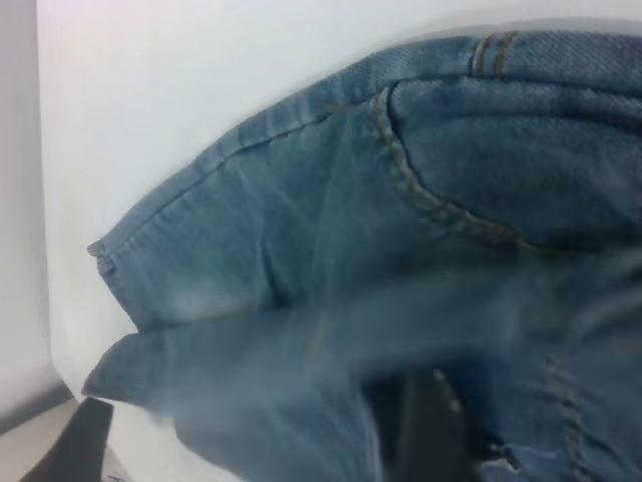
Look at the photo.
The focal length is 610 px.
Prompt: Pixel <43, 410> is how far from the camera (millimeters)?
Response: 945 mm

